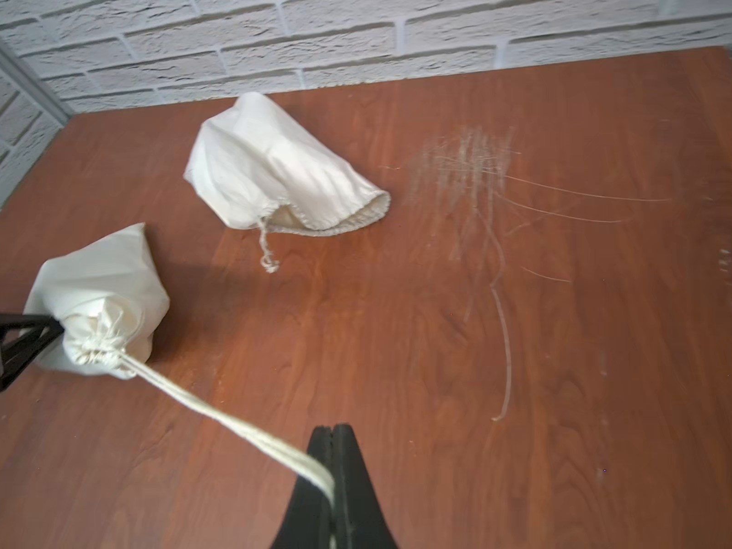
the point at (x=140, y=409) or the point at (x=58, y=94) in front: point at (x=140, y=409)
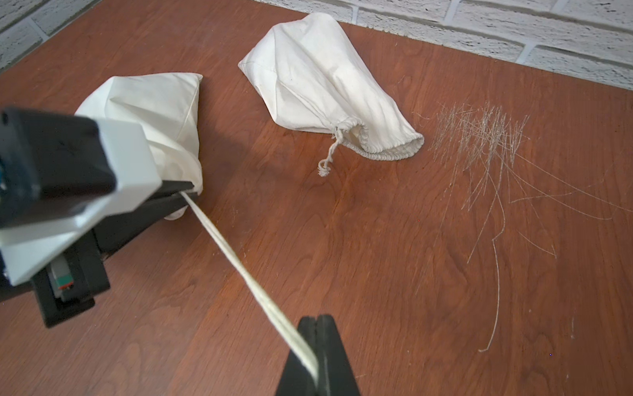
the point at (x=222, y=119) or the point at (x=99, y=28) in front: point at (x=222, y=119)
